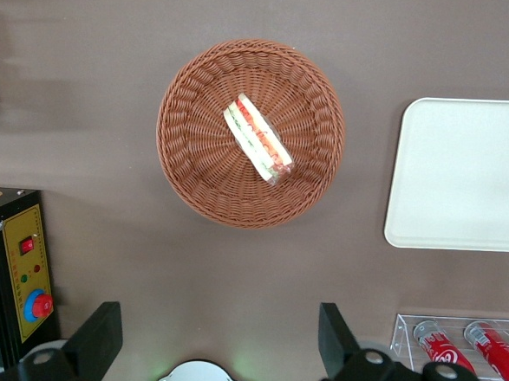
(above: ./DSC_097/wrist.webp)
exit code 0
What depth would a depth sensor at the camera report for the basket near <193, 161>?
Approximately 57.9 centimeters

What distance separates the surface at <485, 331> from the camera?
Approximately 63.9 centimeters

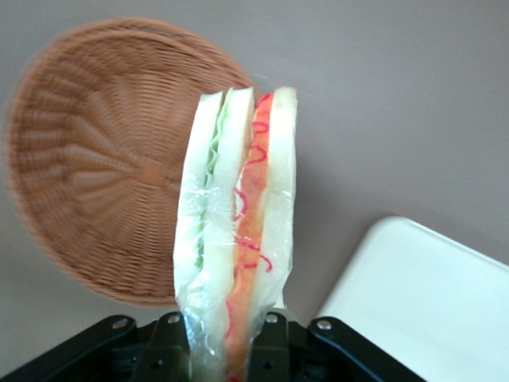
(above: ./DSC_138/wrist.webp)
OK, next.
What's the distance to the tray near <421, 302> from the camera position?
Approximately 36.9 centimeters

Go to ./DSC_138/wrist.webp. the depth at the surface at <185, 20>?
Approximately 31.8 centimeters

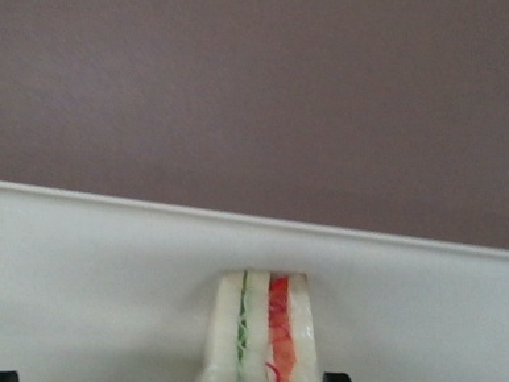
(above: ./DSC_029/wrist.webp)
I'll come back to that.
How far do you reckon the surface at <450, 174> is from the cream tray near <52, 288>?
Approximately 23.1 centimeters

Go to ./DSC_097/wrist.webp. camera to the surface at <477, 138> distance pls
Approximately 57.2 centimeters

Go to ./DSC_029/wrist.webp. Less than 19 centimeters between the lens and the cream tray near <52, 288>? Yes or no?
No

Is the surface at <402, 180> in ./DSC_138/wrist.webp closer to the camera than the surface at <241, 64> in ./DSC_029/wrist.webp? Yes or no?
No

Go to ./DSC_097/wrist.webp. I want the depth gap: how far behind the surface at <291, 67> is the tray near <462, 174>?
Approximately 8.0 centimeters

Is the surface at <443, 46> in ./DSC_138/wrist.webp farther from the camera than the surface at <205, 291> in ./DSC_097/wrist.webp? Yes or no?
No

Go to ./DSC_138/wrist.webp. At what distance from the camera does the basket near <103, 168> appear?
Approximately 35.2 centimeters

